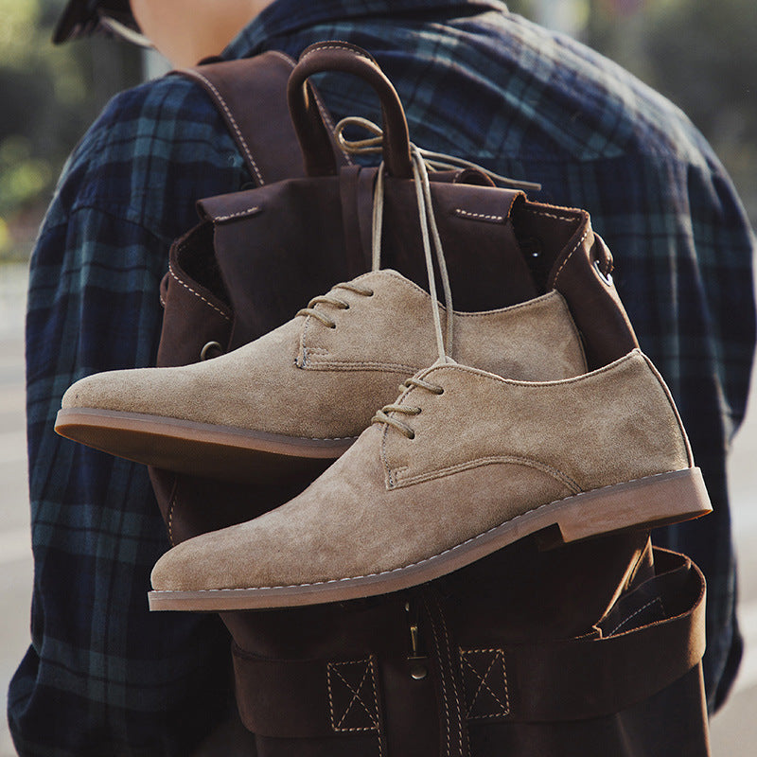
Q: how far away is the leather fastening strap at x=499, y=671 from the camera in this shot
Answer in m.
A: About 0.758 m.
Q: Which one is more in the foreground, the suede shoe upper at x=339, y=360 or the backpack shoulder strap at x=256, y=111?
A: The suede shoe upper.
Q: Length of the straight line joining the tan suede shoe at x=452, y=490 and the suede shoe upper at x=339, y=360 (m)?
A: About 0.094 m.
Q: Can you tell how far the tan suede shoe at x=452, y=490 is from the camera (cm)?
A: About 70.7 cm.
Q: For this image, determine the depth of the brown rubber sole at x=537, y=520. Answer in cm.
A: About 71.4 cm.
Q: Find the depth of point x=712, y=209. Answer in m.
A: About 1.073 m.
